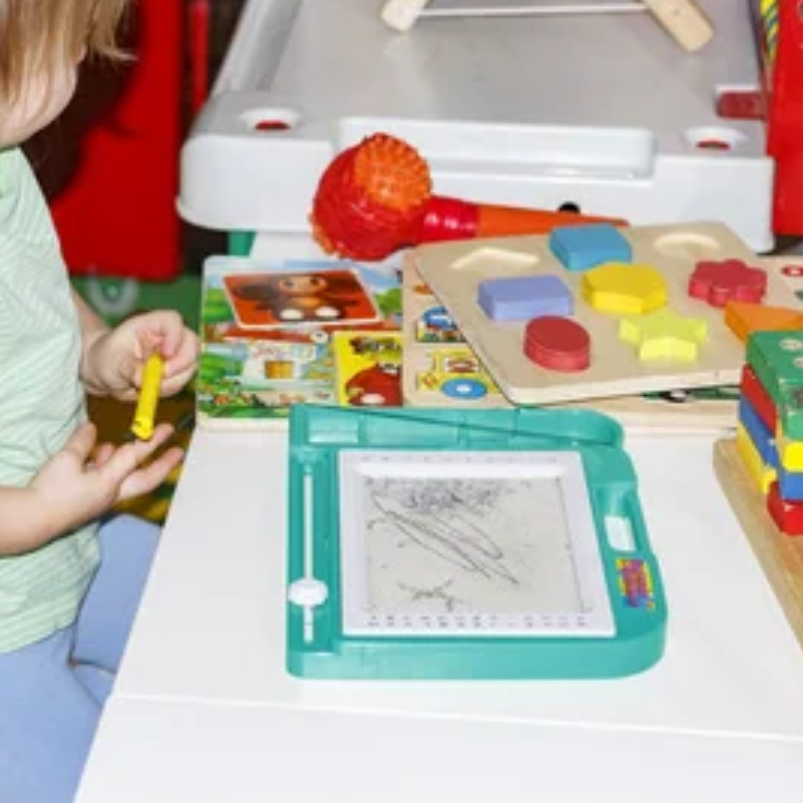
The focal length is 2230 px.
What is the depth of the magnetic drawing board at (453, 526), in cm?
105.9
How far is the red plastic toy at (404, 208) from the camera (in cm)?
132.6
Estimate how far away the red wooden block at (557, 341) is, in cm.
117.3
